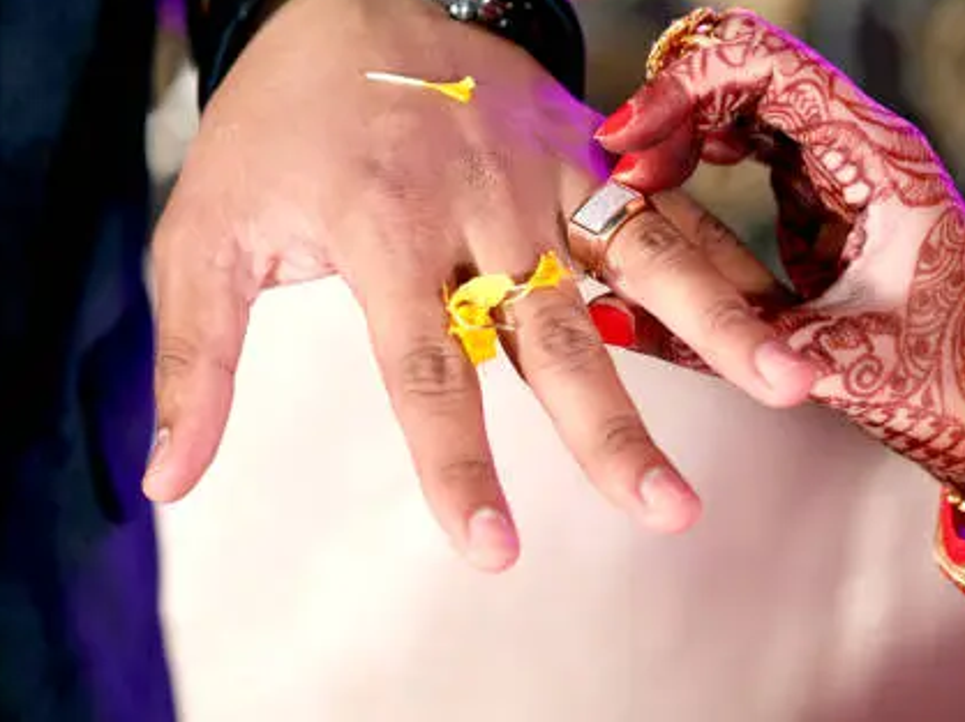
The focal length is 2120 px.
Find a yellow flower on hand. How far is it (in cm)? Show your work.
Pixel: (483, 303)
Endpoints: (451, 335), (555, 254)
Apparent size = sqrt((555 - 451)**2 + (335 - 254)**2) = 132 px
Actual size ~ 2.6 cm
Depth = focal length * actual size / apparent size = 2120 * 2.6 / 132 = 41.8 cm
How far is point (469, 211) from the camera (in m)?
0.43
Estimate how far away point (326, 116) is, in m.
0.44
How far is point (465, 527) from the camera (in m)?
0.39
